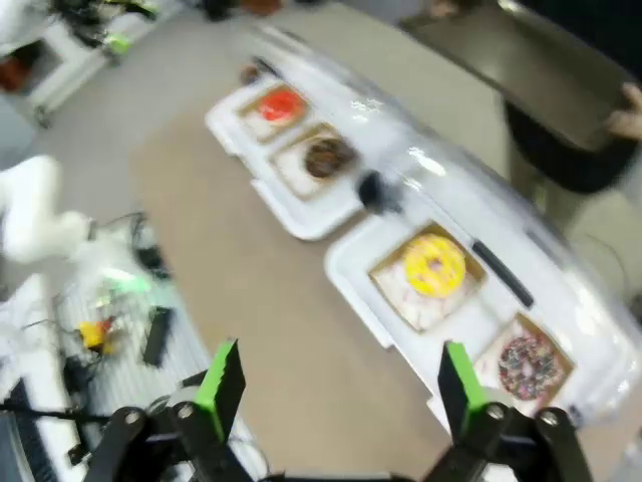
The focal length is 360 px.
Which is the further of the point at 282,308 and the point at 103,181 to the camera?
the point at 103,181

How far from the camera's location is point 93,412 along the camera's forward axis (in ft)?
2.472

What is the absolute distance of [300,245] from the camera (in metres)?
0.644

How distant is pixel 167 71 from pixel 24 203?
2582 mm

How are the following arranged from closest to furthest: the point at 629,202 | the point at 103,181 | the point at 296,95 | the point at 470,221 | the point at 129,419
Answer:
the point at 129,419
the point at 470,221
the point at 296,95
the point at 629,202
the point at 103,181

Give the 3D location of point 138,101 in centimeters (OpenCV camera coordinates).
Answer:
(-148.6, -119.8, 253.6)

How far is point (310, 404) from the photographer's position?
0.528 m

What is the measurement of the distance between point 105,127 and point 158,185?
2.407 metres

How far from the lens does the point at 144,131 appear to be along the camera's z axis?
91.90 inches

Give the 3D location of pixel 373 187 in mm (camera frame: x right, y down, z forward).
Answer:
(83, -99, 571)

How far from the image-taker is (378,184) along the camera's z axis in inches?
21.92

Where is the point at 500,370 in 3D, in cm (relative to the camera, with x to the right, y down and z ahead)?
(25.1, 17.0, 45.1)

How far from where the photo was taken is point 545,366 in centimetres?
42.5

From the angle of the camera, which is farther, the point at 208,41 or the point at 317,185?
the point at 208,41

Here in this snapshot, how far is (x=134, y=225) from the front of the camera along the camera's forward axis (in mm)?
919

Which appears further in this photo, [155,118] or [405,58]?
[155,118]

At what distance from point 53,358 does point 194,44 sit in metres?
2.863

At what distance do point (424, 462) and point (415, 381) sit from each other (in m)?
0.126

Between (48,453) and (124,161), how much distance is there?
2.079 m

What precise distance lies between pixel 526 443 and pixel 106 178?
8.943 ft

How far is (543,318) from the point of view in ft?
1.585

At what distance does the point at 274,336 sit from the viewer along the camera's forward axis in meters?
0.588

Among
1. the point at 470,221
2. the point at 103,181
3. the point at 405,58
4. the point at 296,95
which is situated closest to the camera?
the point at 470,221
